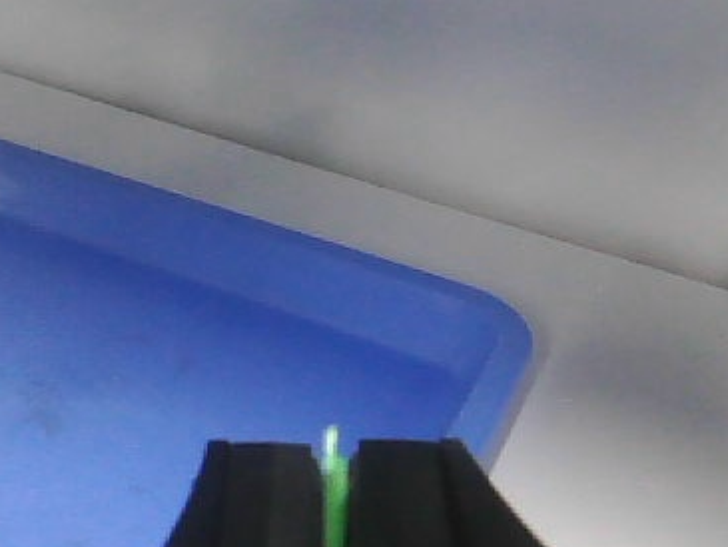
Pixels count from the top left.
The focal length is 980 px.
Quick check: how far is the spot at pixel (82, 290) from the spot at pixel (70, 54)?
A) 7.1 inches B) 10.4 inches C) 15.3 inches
B) 10.4 inches
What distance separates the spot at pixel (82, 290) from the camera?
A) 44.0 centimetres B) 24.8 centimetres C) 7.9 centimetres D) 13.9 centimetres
A) 44.0 centimetres
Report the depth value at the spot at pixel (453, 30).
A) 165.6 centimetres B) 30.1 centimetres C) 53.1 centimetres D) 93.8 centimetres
C) 53.1 centimetres
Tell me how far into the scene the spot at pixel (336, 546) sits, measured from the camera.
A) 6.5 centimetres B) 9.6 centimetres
B) 9.6 centimetres
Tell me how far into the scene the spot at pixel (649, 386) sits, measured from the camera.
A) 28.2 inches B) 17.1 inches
B) 17.1 inches
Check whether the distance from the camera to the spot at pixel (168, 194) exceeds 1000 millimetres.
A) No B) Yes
A) No
